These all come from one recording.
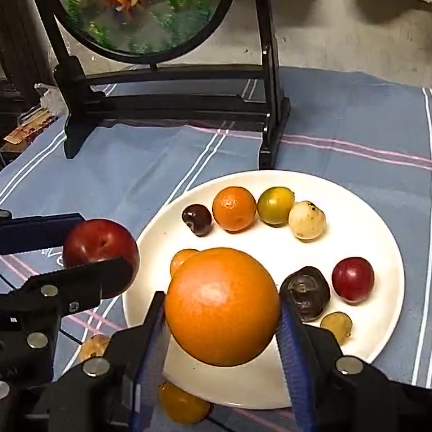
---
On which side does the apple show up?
Right.
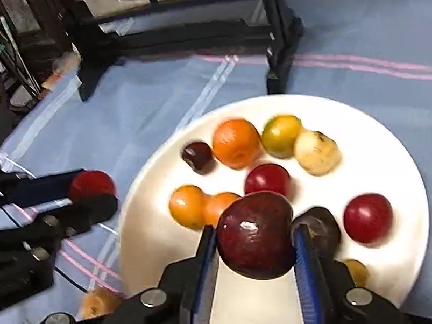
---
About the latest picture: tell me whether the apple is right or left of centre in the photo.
Right.
